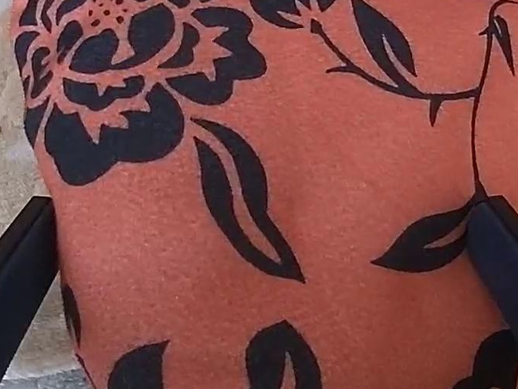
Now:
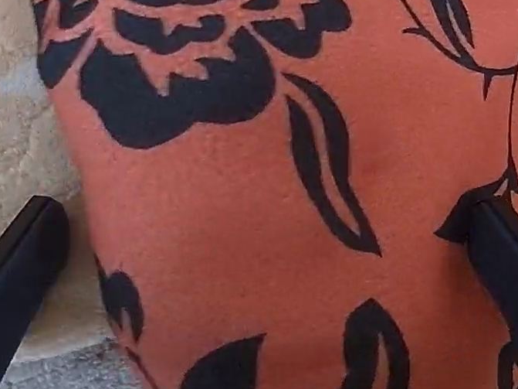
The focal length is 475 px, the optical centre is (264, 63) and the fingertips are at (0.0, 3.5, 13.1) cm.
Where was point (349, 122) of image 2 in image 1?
[264, 158]
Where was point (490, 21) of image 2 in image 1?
[440, 48]
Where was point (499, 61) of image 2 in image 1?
[451, 86]
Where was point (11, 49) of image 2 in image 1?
[18, 124]
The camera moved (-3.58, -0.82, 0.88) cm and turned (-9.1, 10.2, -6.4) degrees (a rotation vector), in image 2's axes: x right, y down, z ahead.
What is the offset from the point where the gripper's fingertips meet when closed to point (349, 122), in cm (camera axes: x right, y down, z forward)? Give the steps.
Match in image 1: (264, 158)
Lens distortion: small
Corrected for the turn = (264, 158) rotated by (9.1, -10.2, 6.4) degrees = (173, 77)
Parallax in x = 173 - 349 = -176 px
Pixels from centre = 173 - 264 = -91 px
Depth = (focal length · move right - pixels from centre · move ahead) / parallax = (475 · (-3.58) - (-91) · 0.88) / (-176) = (-1700.5 - (-80.08)) / (-176) = -1620.42 / (-176) = 9.2 cm
Right of the camera = (x - centre x) · depth / focal length = (349 - 264) · 9.2 / 475 = 1.6 cm
Down from the camera = (y - centre y) · depth / focal length = (122 - 63) · 9.2 / 475 = 1.1 cm
Offset = (right, down, depth) - fingertips = (1.6, 1.1, 9.2) - (0.0, 3.5, 13.1) = (1.6, -2.4, -3.9) cm
If I closed now, would that point be between the fingertips? no
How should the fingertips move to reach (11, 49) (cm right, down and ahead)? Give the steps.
Match in image 1: (18, 124)
Lens distortion: significant, but it mostly cancels in the depth
Corrected for the turn = (18, 124) rotated by (9.1, -10.2, 6.4) degrees = (-102, 15)
Parallax in x = -102 - 11 = -113 px
Pixels from centre = -102 - 264 = -366 px
Depth = (focal length · move right - pixels from centre · move ahead) / parallax = (475 · (-3.58) - (-366) · 0.88) / (-113) = (-1700.5 - (-322.08)) / (-113) = -1378.42 / (-113) = 12.2 cm
Right of the camera ≈ -7.2 cm
Down from the camera ≈ -0.4 cm
Offset = (right, down, depth) - fingertips = (-7.2, -0.4, 12.2) - (0.0, 3.5, 13.1) = (-7.2, -3.9, -0.9) cm
If I closed now, would that point be between the fingertips? no
